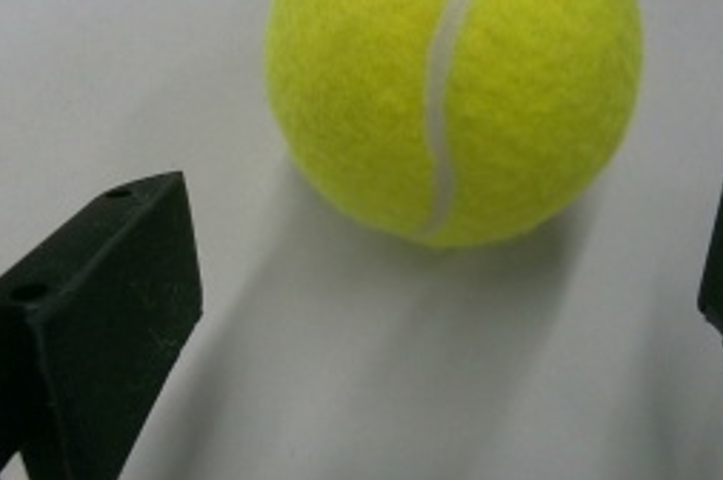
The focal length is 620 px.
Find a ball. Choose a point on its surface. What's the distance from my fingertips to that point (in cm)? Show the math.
Where the fingertips would meet: pixel (438, 233), depth ≈ 10.8 cm
Ball: pixel (455, 75), depth ≈ 8.5 cm
Forward = object depth - fingertip depth = 8.5 - 10.8 = -2.3 cm
Right of the fingertips ≈ 0.1 cm
Down from the fingertips ≈ -2.1 cm
Straight-line distance = √(forward² + right² + down²) = √((-2.3)² + 0.1² + (-2.1)²) = 3.1 cm
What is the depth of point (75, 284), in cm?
7.1
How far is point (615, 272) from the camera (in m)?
0.14
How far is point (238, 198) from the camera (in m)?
0.13
